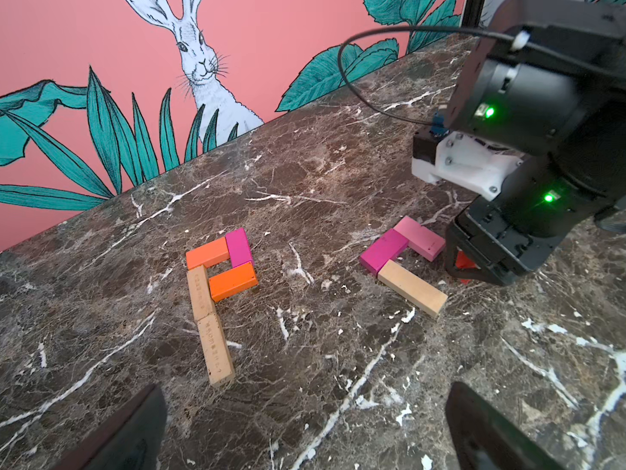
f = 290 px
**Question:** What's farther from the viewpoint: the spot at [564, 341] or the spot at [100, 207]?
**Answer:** the spot at [100, 207]

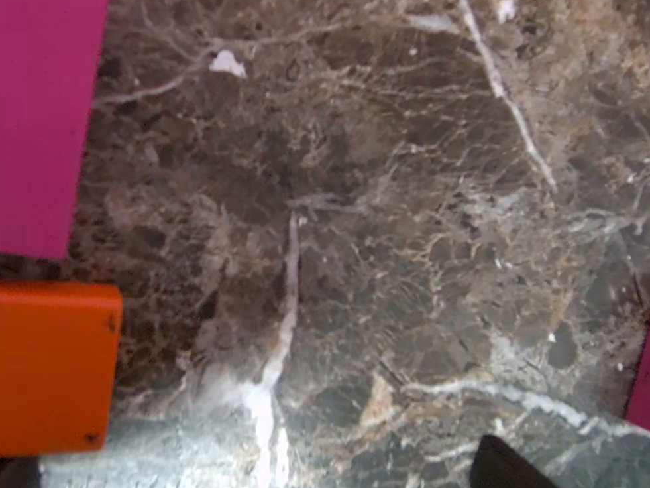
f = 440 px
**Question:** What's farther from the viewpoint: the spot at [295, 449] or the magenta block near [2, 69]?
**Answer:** the spot at [295, 449]

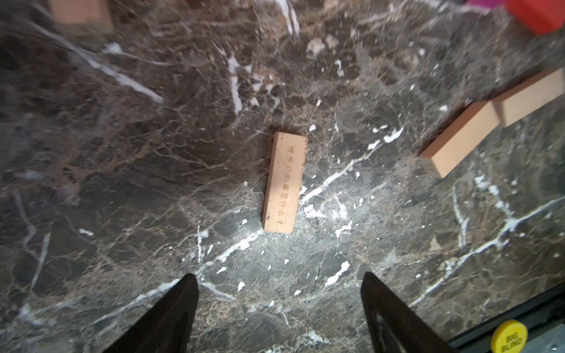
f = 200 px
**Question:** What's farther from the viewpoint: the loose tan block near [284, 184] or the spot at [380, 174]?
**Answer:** the spot at [380, 174]

